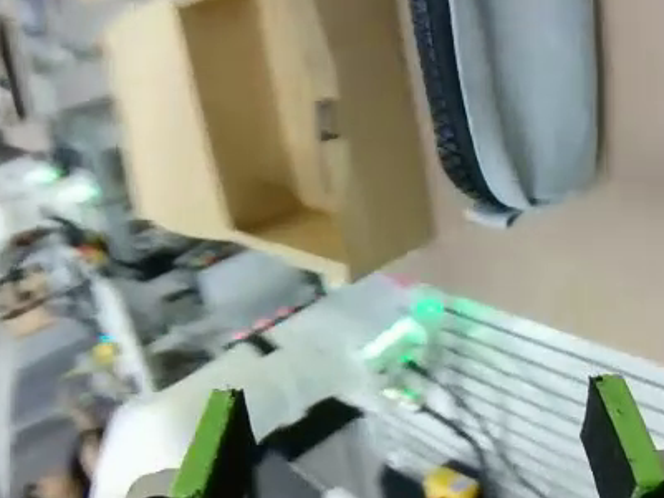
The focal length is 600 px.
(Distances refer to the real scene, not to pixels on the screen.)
the point at (128, 316) distance from the point at (330, 394): 1.72 m
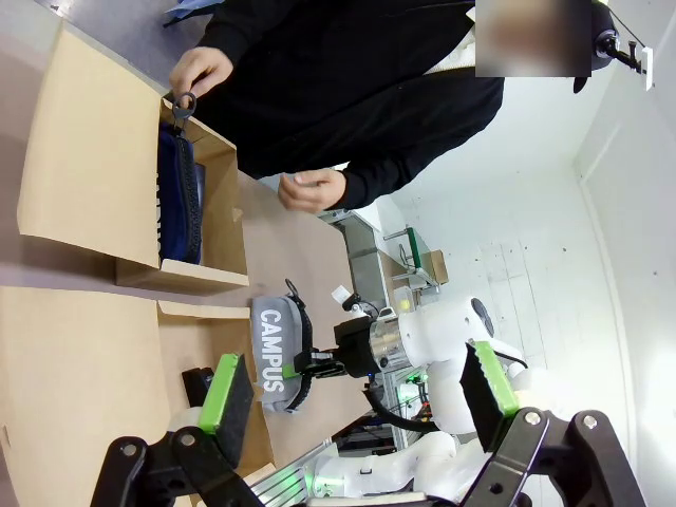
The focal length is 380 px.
the grey case at (276, 349) distance from the point at (442, 37): 0.64 m
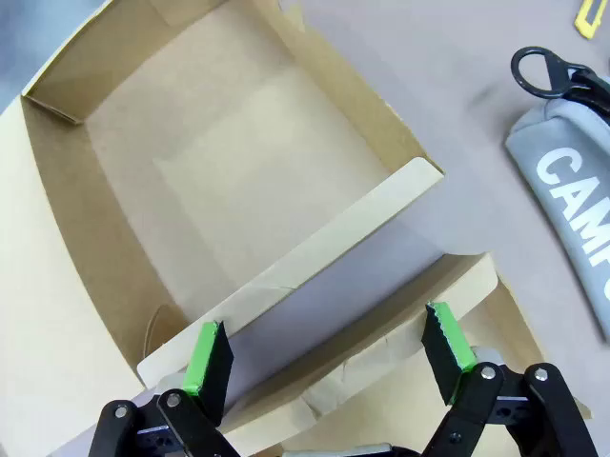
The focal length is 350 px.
the point at (127, 252) distance from the grey case at (572, 189): 0.33 m
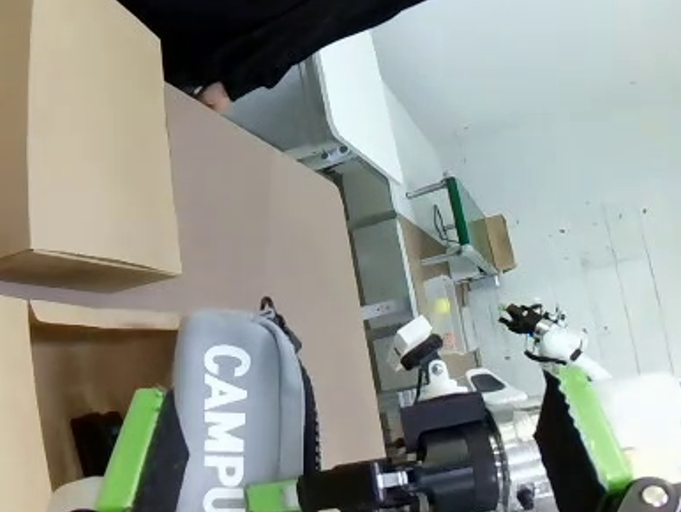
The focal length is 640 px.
the point at (389, 281) distance from the pencil case at (228, 449): 2.61 m
